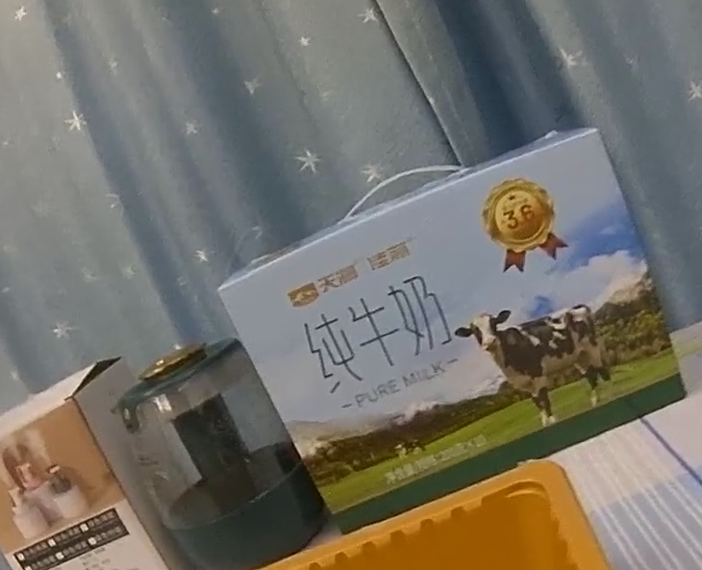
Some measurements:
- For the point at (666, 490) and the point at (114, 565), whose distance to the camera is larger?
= point at (114, 565)
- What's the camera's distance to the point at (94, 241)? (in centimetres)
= 87.4
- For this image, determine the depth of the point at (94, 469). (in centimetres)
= 51.6
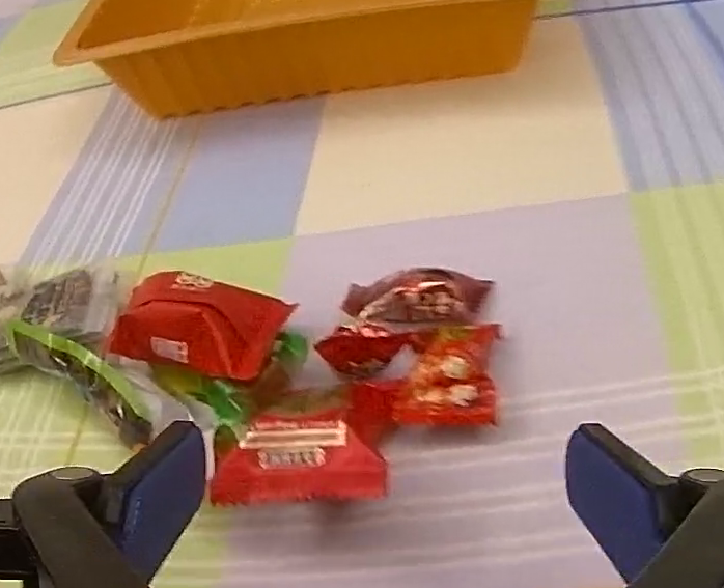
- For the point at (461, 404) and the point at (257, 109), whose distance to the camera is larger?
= point at (257, 109)
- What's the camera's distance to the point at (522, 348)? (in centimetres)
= 27.6
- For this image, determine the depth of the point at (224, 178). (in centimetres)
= 38.7
